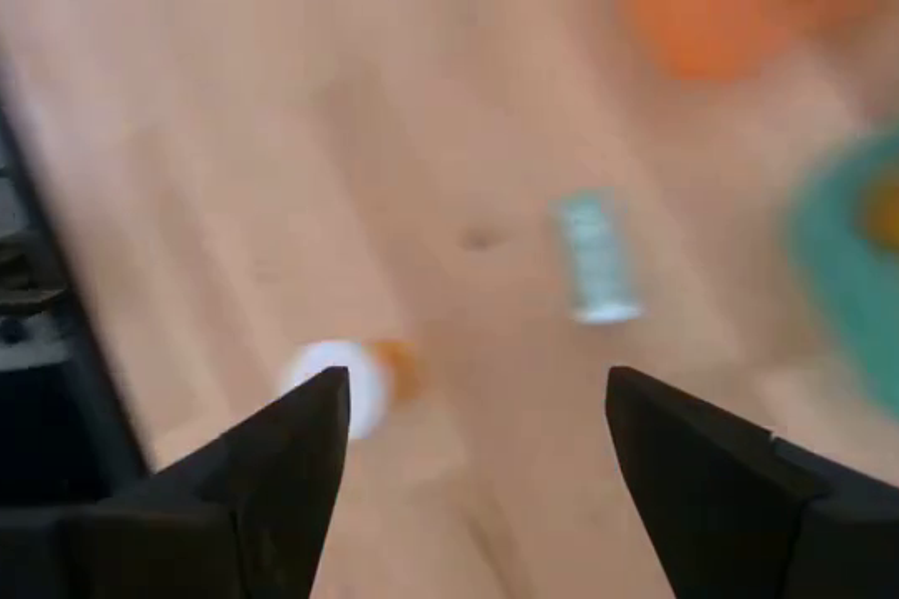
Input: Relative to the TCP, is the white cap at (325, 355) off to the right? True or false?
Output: False.
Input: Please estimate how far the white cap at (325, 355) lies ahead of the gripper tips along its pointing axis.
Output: 0.117 m or so.
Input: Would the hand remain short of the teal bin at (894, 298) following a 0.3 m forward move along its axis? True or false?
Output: False.
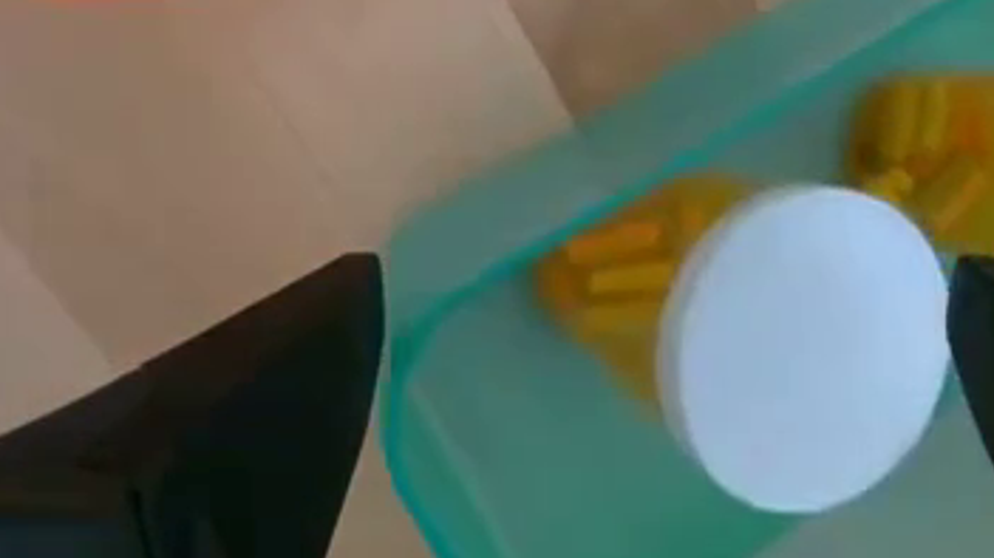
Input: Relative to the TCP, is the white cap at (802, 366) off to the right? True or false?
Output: True.
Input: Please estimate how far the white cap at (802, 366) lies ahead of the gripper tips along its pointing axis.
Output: 0.015 m or so.
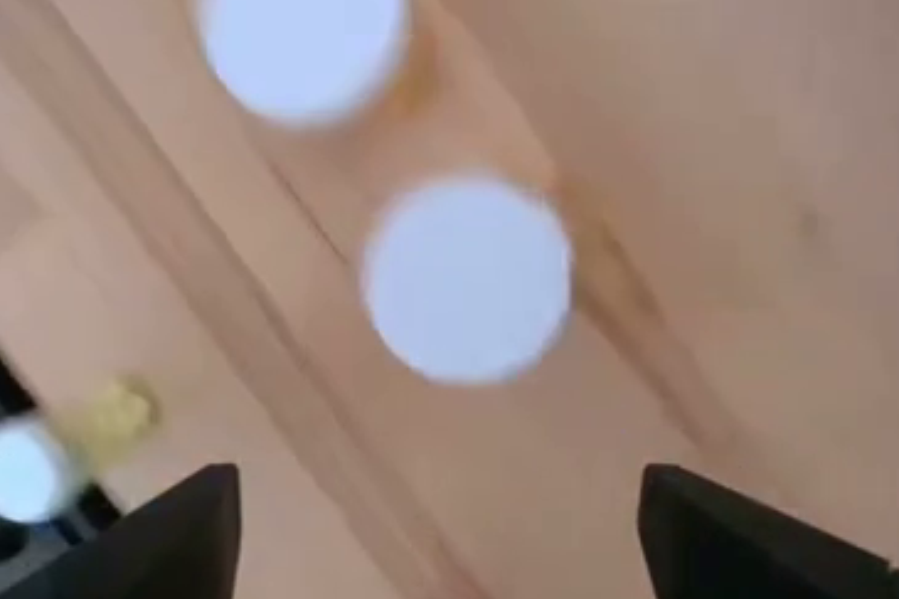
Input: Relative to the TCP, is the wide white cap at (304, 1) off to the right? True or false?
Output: False.
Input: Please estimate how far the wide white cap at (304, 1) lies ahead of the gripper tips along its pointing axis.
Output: 0.085 m or so.
